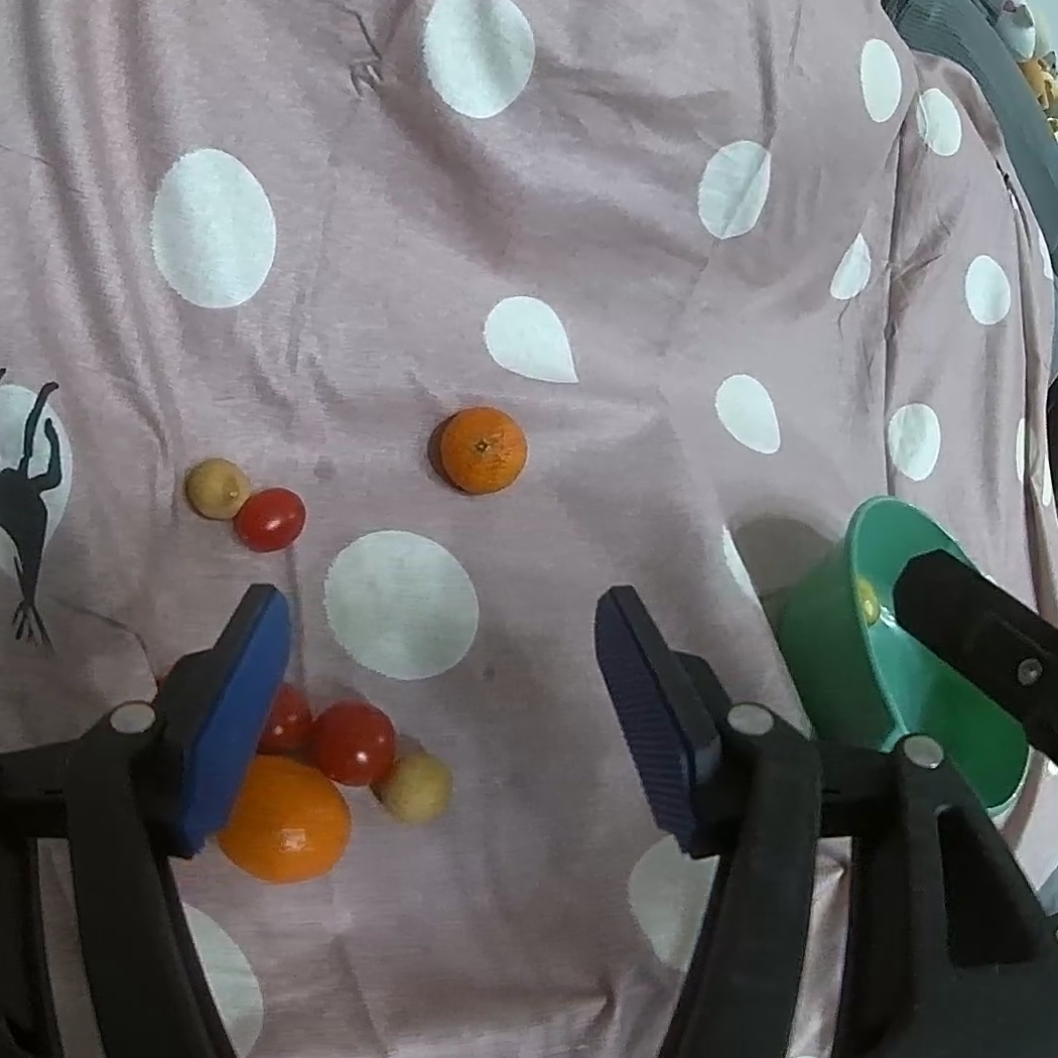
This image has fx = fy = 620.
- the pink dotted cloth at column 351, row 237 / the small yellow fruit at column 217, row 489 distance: 143 millimetres
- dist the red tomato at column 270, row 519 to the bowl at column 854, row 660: 263 millimetres
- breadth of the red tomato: 27 millimetres
